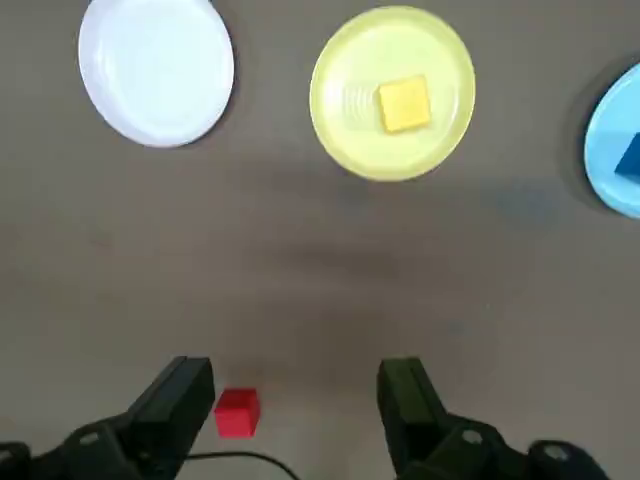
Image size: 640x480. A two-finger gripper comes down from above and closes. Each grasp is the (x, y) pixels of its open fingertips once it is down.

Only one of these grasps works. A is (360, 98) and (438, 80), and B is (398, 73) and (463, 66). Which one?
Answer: A

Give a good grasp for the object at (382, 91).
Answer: [[370, 114], [434, 99]]

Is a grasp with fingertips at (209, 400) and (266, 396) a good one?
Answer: Yes

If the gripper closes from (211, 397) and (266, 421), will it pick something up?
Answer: Yes

